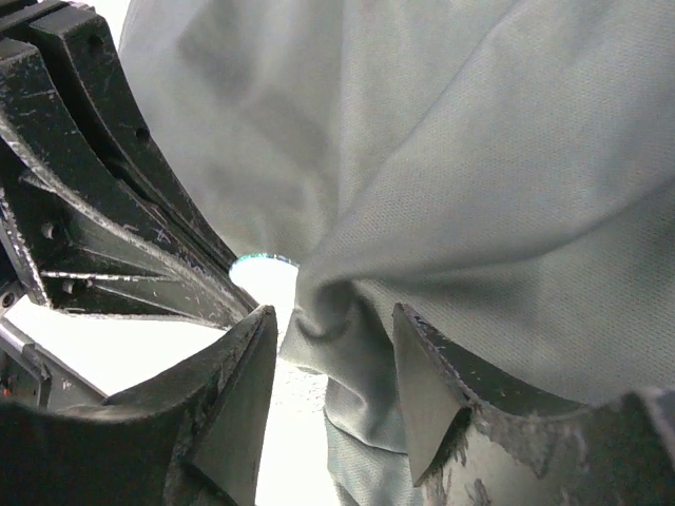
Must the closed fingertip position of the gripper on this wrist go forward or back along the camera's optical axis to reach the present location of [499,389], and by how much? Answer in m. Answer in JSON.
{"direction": "back", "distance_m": 0.072}

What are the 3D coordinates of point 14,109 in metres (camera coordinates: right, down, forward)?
(-0.086, -0.039, 0.121)

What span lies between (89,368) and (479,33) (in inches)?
14.95

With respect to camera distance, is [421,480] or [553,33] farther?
[553,33]

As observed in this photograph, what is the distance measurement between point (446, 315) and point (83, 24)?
15.7 cm

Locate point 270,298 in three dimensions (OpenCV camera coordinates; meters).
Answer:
(-0.027, 0.018, 0.181)

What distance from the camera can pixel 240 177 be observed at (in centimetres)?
25.9

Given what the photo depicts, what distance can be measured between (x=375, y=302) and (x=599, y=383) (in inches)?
3.34

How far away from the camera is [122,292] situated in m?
0.181

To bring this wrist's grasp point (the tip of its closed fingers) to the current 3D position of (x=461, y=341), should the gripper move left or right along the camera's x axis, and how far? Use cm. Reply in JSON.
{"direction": "right", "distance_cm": 4.9}

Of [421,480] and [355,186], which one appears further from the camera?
[355,186]

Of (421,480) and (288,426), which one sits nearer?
(421,480)

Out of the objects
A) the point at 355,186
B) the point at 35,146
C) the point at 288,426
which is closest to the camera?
the point at 35,146

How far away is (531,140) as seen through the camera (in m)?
0.172

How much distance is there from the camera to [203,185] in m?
0.270

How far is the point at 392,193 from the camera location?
0.599ft

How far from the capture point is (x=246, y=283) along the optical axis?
0.177 metres

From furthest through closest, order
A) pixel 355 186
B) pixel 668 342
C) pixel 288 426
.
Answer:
pixel 288 426 > pixel 355 186 > pixel 668 342

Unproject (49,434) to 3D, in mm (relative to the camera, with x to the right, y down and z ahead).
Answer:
(-25, 16, 39)

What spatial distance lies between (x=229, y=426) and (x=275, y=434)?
7.23 inches

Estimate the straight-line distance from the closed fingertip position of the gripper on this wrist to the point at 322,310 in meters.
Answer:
0.033

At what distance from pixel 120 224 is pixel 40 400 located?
36.7cm

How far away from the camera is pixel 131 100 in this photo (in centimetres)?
15.8

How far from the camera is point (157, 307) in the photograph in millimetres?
181

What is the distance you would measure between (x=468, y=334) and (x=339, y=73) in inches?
5.96

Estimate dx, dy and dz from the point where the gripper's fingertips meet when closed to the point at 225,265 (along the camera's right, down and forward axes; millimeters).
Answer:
(-42, -15, 27)

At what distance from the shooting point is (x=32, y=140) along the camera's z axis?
126mm
